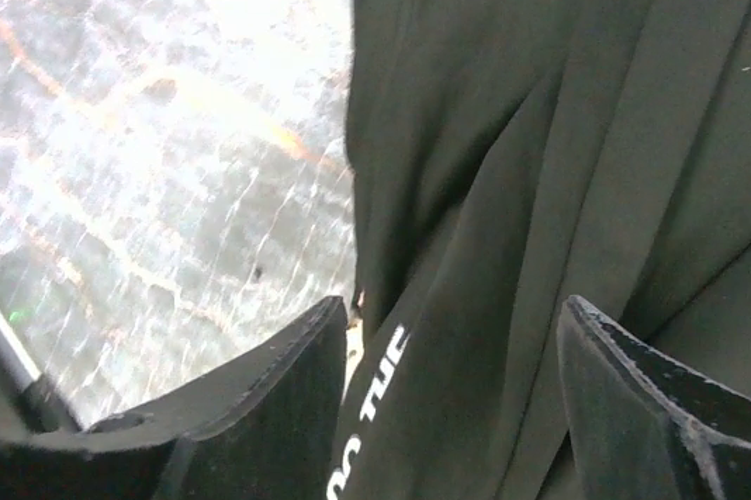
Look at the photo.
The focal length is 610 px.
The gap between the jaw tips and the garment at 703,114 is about 10.5 cm.
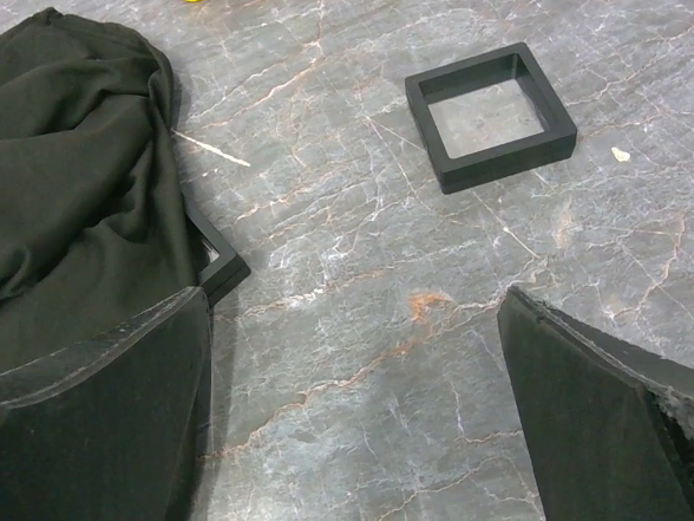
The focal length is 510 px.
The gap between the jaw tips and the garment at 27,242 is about 17.2 cm.
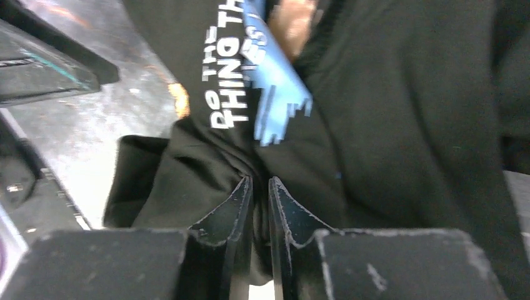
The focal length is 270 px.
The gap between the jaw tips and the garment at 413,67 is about 10.8 cm.
